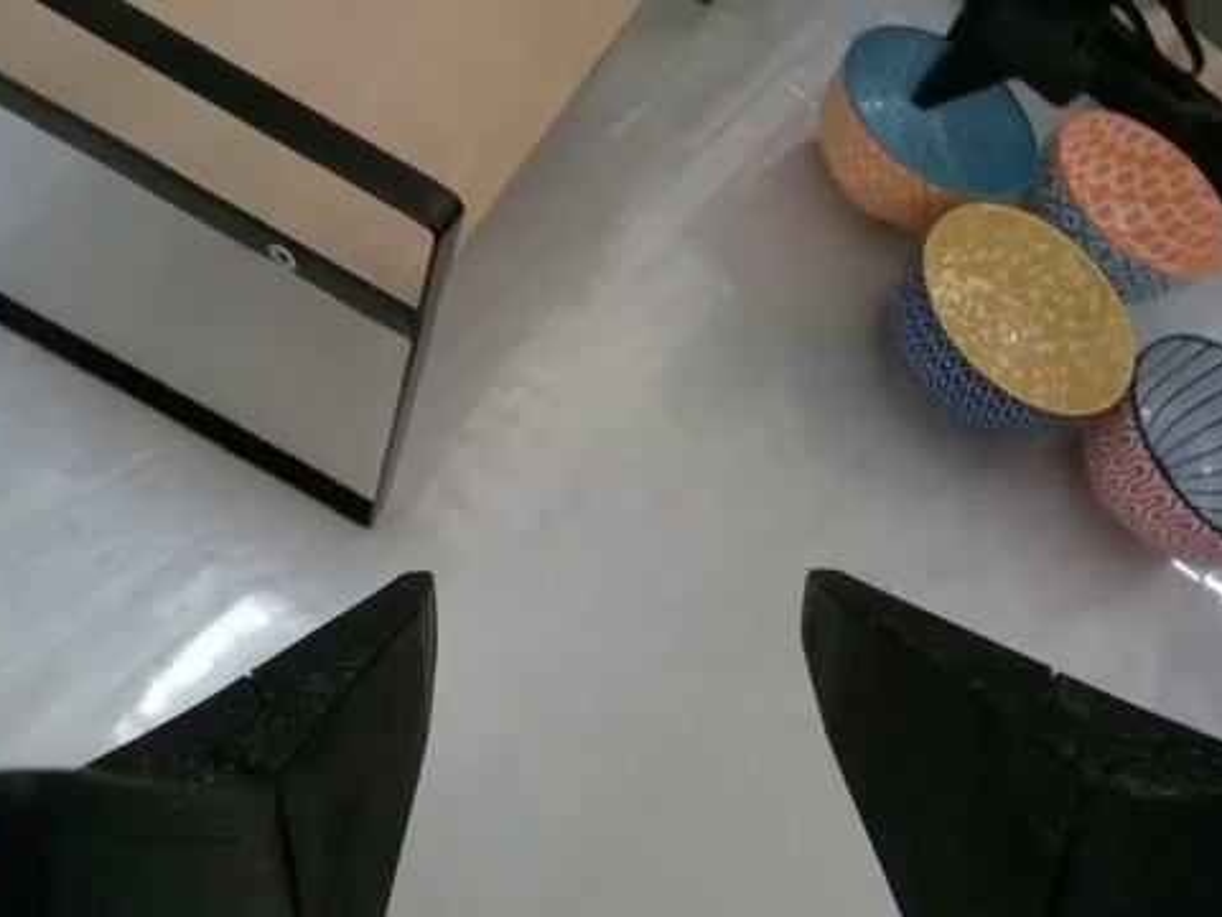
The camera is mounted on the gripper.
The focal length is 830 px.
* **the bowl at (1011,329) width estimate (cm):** 12
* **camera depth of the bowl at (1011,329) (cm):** 42
